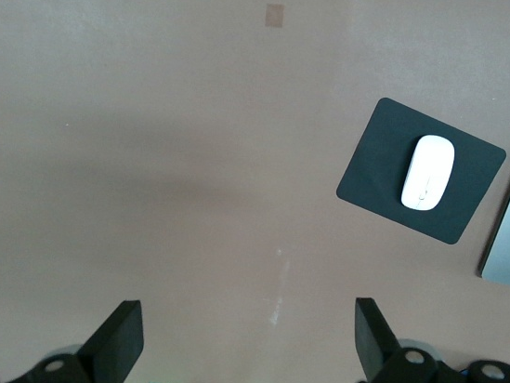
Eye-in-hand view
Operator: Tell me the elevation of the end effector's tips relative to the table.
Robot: The tips are 38.3 centimetres up.
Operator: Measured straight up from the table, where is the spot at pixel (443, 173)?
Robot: It's 2.6 centimetres up.
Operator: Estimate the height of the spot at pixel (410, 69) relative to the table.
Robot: Its height is 0.0 centimetres.
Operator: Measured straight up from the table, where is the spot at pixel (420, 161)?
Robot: Its height is 2.5 centimetres.
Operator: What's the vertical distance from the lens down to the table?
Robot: The camera is at 52.9 centimetres.
